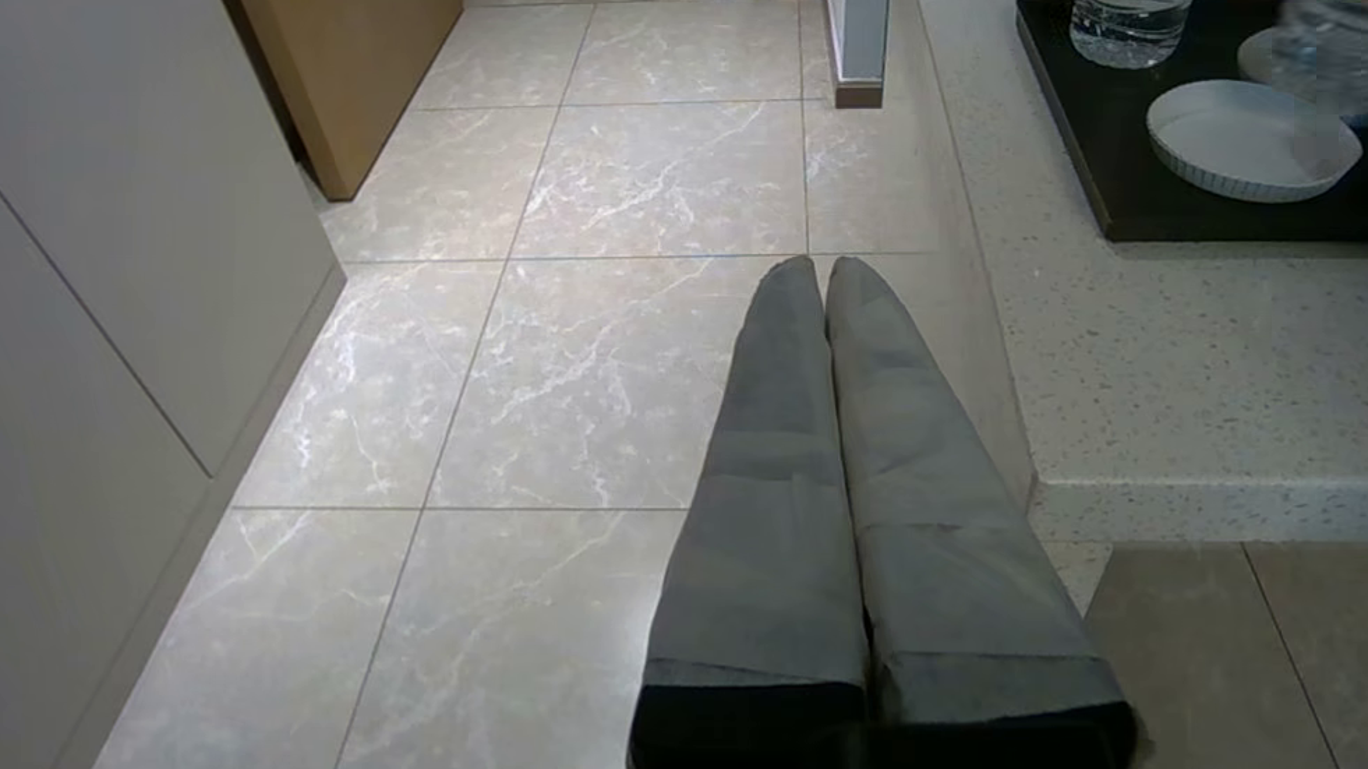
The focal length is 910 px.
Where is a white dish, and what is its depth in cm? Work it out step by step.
Position in the image: (1252, 138)
Endpoints: (1151, 106), (1340, 178)
Size in pixels = sqrt((1340 - 1151)**2 + (178 - 106)**2) = 202 px
Physical size ~ 10.0 cm
Distance from the camera = focal length * physical size / size in pixels = 910 * 10.0 / 202 = 45.0 cm
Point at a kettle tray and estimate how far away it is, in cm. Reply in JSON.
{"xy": [1240, 224], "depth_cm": 43.9}
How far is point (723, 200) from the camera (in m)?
2.032
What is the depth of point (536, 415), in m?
1.559
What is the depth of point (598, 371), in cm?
163.5
